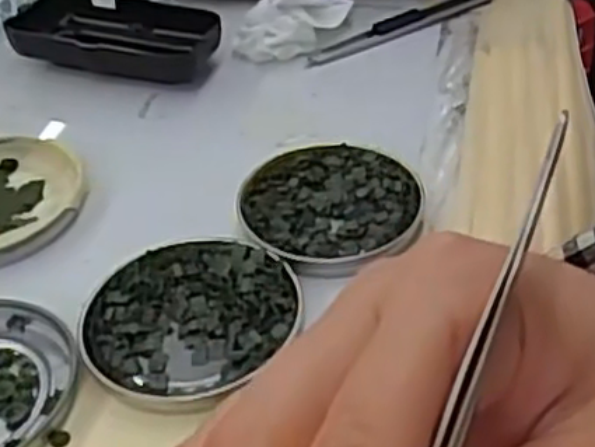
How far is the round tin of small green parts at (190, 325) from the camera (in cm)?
34.2
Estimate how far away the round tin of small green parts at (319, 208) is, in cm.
40.1
